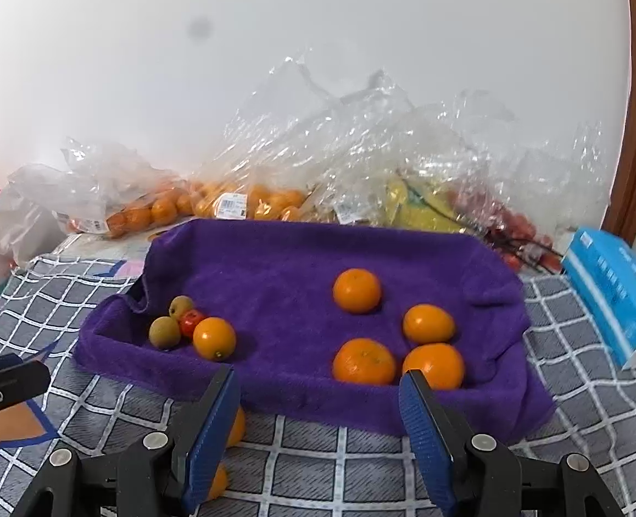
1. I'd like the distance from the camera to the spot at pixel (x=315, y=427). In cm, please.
20.5 cm
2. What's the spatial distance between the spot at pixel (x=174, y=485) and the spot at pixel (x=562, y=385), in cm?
28.4 cm
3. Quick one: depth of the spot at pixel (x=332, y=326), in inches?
11.0 in
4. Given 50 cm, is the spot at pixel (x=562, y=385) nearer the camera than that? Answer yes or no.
yes
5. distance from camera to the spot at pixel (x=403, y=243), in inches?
13.9 in
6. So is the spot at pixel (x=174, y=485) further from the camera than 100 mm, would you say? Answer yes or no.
no
